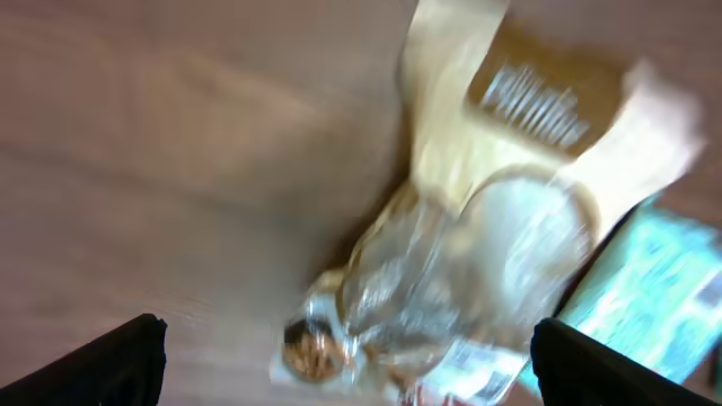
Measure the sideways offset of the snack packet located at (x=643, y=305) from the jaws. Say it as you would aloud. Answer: Right: fifteen centimetres.
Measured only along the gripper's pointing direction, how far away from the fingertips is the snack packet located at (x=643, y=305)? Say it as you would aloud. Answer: Eight centimetres.
